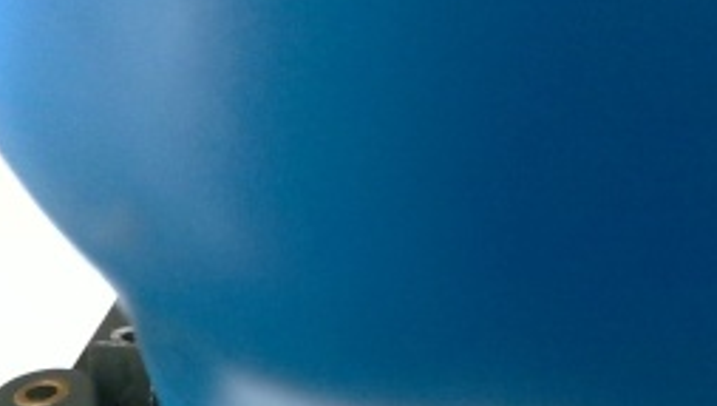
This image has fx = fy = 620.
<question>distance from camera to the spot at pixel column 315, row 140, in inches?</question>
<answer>About 1.6 inches.</answer>
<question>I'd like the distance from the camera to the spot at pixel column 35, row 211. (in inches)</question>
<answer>I'd say 8.1 inches.</answer>
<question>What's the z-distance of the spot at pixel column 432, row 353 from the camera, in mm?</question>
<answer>It's roughly 47 millimetres from the lens.</answer>
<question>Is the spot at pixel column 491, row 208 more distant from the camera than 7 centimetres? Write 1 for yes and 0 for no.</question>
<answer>0</answer>
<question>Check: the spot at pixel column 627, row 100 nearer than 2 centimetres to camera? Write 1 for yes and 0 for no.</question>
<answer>0</answer>
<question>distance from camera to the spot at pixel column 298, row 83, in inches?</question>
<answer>Roughly 1.6 inches from the viewpoint.</answer>
